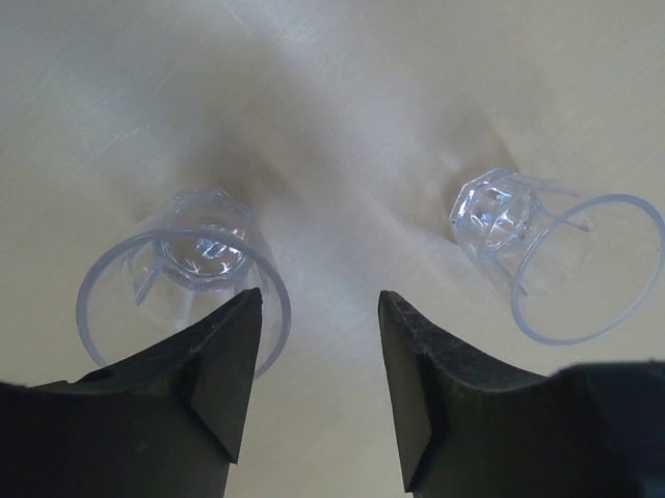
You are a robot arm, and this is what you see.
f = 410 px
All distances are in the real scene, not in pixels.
[request] Measure the straight-line distance from the point at (618, 156) to the point at (321, 70).
[reply] 16.3 centimetres
[request] Looking at this photo, would you say the point at (542, 132) is nearer to the camera than the point at (155, 358)?
[reply] nope
[request] Please tell me the depth of the point at (618, 156) as seen from the camera.
[reply] 21.2 centimetres
[request] Need the closer of the point at (57, 279) and the point at (246, 462) to the camera.
[reply] the point at (57, 279)
[request] Calculate the distance from the point at (57, 279) to the point at (246, 462).
[reply] 15.8 centimetres
[request] How far does the camera sit from the point at (321, 70)?
[reply] 16.8 centimetres
[request] how far between the point at (542, 132) and the point at (368, 247)
[reply] 10.3 centimetres
